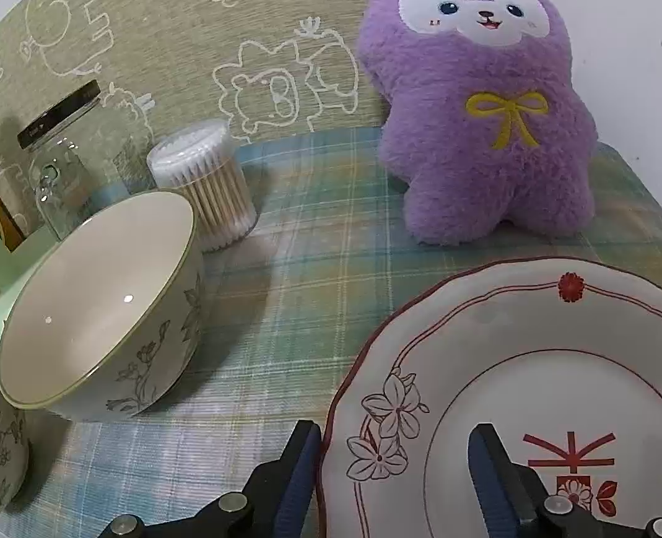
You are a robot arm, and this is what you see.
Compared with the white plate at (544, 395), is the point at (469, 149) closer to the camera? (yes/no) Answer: no
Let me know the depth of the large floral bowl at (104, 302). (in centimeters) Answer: ~18.6 cm
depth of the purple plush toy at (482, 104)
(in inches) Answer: ~6.7 in
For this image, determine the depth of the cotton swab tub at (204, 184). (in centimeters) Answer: ~22.2 cm
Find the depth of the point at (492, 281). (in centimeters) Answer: ~14.3 cm
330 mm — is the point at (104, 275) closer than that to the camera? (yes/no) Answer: yes
